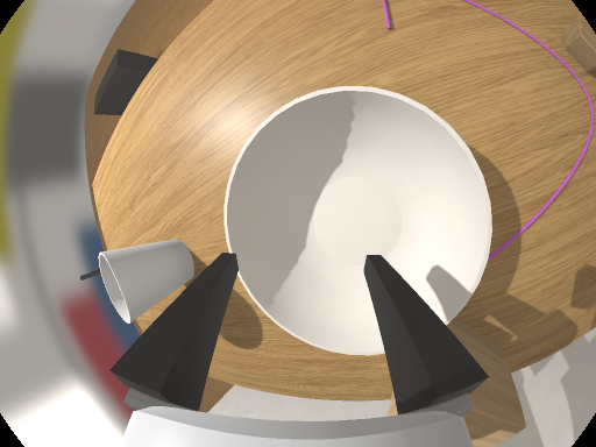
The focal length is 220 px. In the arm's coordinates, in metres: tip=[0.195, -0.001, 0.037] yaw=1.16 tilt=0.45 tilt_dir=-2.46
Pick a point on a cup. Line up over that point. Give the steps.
Cup: at (144, 275)
Spot straight below the gripper: (336, 230)
Error right in the picture: about -0.181 m
Error up in the picture: about -0.055 m
Picture right, in the arm's axes = (cos(yaw), sin(yaw)) = (cos(1.16), sin(1.16)) = (0.399, 0.917)
Picture up, in the arm's axes = (-sin(yaw), cos(yaw)) = (-0.917, 0.399)
Move = error right * picture right + error up * picture up = -0.181 * (0.399, 0.917) + (-0.055) * (-0.917, 0.399) = (-0.022, -0.188) m
Target = tip + move = (0.195, -0.001) + (-0.022, -0.188) = (0.173, -0.189) m
Length of the move = sqrt((-0.022)^2 + (-0.188)^2) = 0.189 m
Lined up before the move (within 0.02 m)? 0.189 >= 0.02, so no
